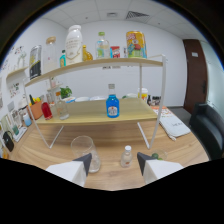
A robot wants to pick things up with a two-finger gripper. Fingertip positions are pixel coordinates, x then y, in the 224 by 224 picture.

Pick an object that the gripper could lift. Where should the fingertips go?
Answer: [[115, 152], [138, 156]]

